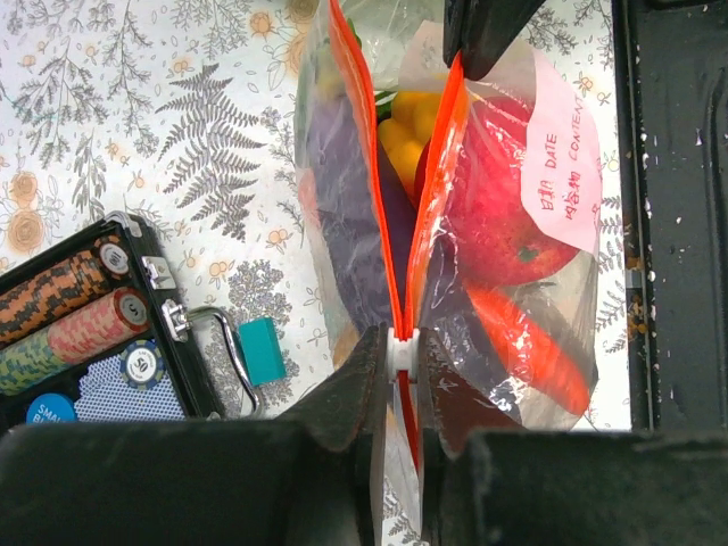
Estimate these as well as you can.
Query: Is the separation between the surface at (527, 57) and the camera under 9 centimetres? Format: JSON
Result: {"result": false}
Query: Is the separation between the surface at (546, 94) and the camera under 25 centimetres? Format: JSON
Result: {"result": true}
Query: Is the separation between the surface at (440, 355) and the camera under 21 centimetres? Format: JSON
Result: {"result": true}
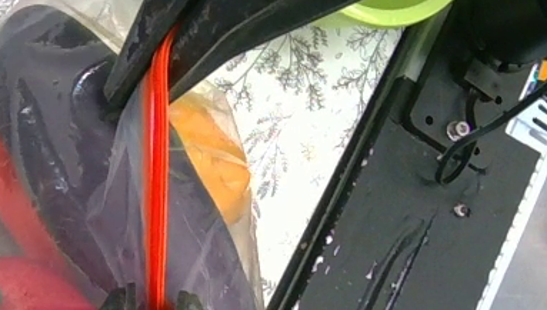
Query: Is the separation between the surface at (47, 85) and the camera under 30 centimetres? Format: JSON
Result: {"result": true}
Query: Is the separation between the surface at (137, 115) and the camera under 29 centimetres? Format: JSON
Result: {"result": true}
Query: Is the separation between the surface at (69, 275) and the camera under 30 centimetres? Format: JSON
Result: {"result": true}
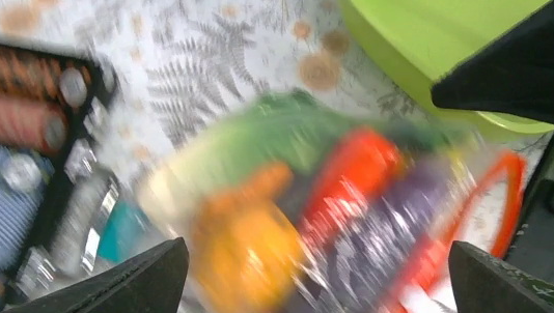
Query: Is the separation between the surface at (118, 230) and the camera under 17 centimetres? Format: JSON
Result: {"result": false}
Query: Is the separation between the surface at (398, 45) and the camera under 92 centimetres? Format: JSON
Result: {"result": true}
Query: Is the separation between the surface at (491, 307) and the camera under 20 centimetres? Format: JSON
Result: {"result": true}
